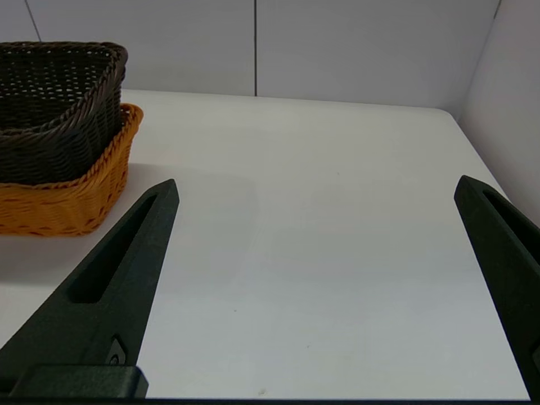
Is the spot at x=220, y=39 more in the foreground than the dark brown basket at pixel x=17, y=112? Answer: No.
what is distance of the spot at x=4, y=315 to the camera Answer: Roughly 31.7 cm.
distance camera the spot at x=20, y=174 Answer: Roughly 34.8 cm.
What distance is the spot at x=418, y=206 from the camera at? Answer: Roughly 44.1 cm.
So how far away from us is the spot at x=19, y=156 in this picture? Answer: Roughly 33.1 cm.
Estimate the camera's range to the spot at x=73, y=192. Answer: Roughly 34.9 cm.
